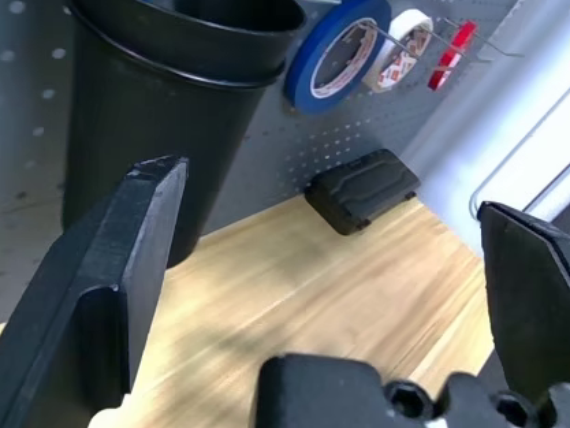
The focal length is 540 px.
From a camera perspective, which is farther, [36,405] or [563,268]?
[563,268]

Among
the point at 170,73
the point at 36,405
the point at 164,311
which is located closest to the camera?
the point at 36,405

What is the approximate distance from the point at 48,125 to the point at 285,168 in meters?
0.317

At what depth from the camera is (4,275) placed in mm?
359

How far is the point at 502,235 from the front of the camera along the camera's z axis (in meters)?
0.113

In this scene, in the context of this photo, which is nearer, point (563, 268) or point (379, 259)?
point (563, 268)

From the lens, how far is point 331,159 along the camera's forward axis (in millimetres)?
675

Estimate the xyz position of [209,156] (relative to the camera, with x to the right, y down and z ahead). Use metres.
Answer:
(-0.030, -0.023, 0.214)

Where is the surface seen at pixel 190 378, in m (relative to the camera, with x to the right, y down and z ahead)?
(-0.076, 0.131, 0.445)

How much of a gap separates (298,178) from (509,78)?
1.758 ft

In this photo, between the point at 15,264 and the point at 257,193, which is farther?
the point at 257,193

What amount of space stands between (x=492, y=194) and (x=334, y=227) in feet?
1.745

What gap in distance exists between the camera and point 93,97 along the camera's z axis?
0.190 meters

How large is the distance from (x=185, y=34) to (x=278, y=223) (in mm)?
469

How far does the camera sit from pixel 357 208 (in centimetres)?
66.0

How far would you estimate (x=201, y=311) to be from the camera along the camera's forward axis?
19.54 inches

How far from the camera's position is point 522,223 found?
106mm

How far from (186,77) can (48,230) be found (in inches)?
9.00

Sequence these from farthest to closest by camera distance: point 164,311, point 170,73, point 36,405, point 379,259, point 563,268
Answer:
point 379,259
point 164,311
point 170,73
point 563,268
point 36,405

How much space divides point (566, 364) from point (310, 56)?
1.142 ft

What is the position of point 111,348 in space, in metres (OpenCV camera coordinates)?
(-0.027, 0.020, 0.085)

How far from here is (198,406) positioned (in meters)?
0.430

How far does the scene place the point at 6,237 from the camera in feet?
1.091
